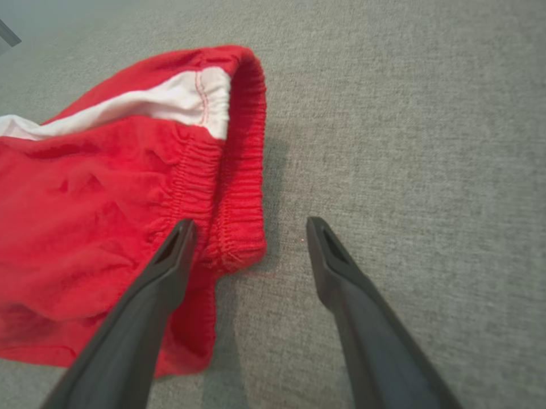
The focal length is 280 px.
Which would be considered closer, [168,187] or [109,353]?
[109,353]

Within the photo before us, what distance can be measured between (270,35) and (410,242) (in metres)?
0.154

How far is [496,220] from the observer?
0.345 feet

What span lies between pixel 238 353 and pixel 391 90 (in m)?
0.134

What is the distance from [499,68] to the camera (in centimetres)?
13.2

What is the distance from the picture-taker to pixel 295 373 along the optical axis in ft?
0.317

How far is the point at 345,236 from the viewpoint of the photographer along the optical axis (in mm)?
113

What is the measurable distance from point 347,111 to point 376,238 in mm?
64

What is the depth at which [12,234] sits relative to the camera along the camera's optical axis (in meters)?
0.120

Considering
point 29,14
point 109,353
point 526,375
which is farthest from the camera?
point 29,14

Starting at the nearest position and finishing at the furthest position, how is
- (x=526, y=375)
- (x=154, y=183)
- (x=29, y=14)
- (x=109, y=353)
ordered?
(x=109, y=353) < (x=526, y=375) < (x=154, y=183) < (x=29, y=14)

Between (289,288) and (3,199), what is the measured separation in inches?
6.48

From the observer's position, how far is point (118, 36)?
0.248 m

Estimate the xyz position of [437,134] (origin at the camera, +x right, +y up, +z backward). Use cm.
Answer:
(6.8, 2.9, -12.3)

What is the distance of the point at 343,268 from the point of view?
8.3cm

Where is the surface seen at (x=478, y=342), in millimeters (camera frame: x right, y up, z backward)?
(63, -42, -91)

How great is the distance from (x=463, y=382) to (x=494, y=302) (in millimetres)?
27

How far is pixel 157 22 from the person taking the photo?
0.241m

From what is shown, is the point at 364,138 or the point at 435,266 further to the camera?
the point at 364,138

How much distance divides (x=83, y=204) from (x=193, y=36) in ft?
0.512

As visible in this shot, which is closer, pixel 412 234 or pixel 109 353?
pixel 109 353

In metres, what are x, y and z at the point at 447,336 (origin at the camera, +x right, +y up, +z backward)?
(0.055, -0.041, -0.093)

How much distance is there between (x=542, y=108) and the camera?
4.70 inches
